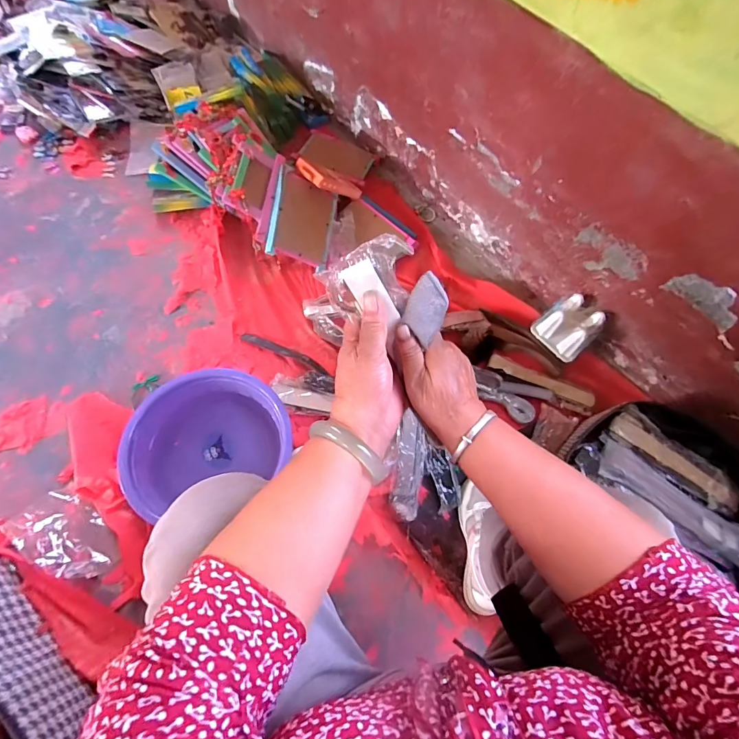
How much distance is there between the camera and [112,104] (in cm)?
143.0

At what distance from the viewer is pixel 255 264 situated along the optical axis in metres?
1.133

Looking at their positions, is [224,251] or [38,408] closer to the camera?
[38,408]

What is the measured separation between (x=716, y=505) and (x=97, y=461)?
3.779 ft

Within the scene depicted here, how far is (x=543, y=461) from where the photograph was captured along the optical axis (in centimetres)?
33.1

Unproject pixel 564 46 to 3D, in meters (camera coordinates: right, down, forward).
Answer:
(0.382, -0.631, 0.754)

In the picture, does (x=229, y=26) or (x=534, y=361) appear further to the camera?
(x=229, y=26)

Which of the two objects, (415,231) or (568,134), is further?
(415,231)

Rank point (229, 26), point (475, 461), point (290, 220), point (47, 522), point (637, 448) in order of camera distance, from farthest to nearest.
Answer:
1. point (229, 26)
2. point (290, 220)
3. point (47, 522)
4. point (637, 448)
5. point (475, 461)

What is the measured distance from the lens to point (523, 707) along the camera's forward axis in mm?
244

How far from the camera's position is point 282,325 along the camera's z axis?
3.394 feet

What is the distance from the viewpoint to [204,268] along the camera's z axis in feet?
3.721

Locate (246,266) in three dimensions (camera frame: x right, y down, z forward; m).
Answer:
(-0.345, -0.293, 1.132)

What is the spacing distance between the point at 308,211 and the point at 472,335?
1.892 feet

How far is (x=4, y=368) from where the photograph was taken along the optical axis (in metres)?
0.989

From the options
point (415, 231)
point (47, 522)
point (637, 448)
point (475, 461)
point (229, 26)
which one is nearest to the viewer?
point (475, 461)

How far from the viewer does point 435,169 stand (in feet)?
4.013

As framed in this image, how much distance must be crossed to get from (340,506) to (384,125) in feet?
4.491

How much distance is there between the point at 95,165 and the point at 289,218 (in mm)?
830

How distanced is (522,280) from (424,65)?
2.113ft

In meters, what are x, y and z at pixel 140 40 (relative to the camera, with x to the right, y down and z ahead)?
(-0.800, -1.153, 1.410)

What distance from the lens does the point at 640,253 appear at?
2.698 ft

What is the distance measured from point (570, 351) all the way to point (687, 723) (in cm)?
83.5
